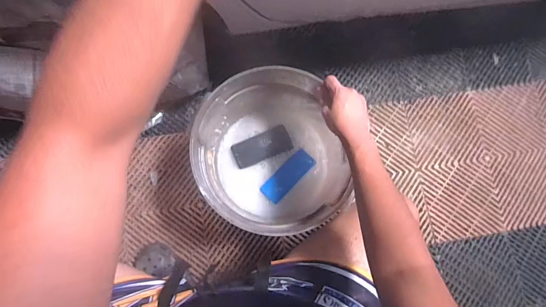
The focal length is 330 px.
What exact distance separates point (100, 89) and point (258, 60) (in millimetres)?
758

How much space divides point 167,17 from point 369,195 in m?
0.37

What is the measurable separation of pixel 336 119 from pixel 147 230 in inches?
22.49

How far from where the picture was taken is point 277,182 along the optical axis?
31.13 inches

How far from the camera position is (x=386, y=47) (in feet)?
3.14

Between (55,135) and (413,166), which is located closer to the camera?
(55,135)

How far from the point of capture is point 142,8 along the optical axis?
0.22 metres

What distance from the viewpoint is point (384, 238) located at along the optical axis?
0.44 meters

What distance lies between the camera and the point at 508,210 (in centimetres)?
87.4

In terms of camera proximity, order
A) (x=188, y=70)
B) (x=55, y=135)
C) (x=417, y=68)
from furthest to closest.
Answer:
(x=417, y=68), (x=188, y=70), (x=55, y=135)

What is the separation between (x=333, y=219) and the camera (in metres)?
0.66

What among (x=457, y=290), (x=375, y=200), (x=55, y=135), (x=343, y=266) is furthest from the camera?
(x=457, y=290)

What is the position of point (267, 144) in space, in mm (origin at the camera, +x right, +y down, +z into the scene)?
(-13, -22, 801)

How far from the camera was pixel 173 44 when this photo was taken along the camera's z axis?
0.25 meters

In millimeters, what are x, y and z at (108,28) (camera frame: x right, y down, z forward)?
(-107, -81, 218)

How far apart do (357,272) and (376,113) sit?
504 millimetres

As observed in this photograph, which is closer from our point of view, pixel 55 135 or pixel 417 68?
pixel 55 135

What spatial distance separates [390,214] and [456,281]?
53.3cm

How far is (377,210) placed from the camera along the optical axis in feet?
1.55

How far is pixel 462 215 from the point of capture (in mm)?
876

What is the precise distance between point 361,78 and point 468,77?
30.0cm

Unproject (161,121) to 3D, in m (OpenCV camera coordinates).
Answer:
(-0.301, -0.087, 0.907)

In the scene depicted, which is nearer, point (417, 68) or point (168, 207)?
point (168, 207)
